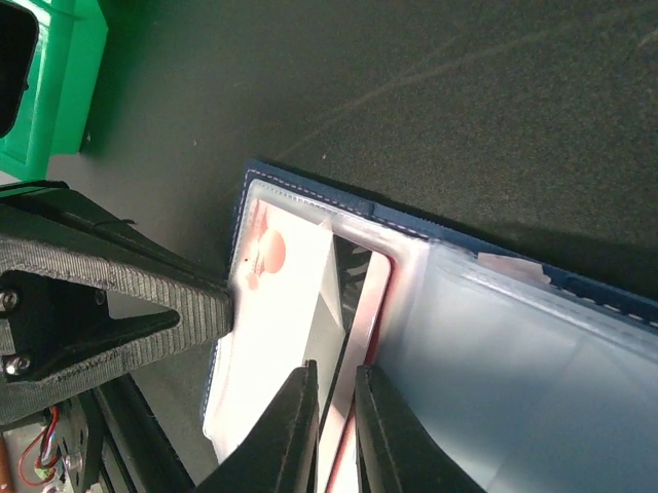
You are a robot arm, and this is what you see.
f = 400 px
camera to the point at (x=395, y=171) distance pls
9.5 cm
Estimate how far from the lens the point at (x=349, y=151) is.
10.5 cm
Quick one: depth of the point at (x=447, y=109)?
8.5 cm
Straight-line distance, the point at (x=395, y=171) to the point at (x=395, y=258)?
2.2 cm
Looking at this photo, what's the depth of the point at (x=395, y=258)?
8.7 cm
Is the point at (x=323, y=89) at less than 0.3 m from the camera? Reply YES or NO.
YES
